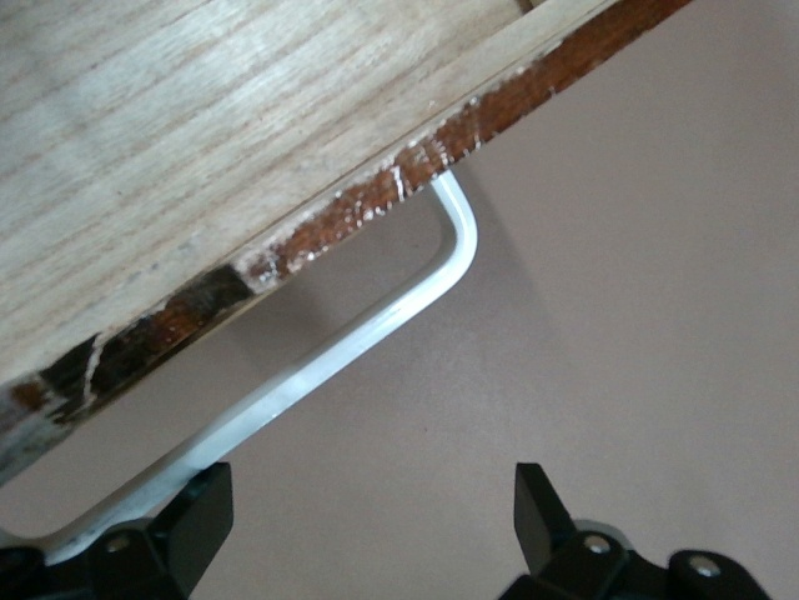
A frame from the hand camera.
I need to line up with the white bar at (375, 339). How far sideways? In millimeters, please. -> right by 2 mm
What's the range from the camera to the white bar at (375, 339)? In millimeters, please. -> 141 mm
Check the wrist cam and decide if the hand goes up or down to aim at the white bar at (375, 339). -> up
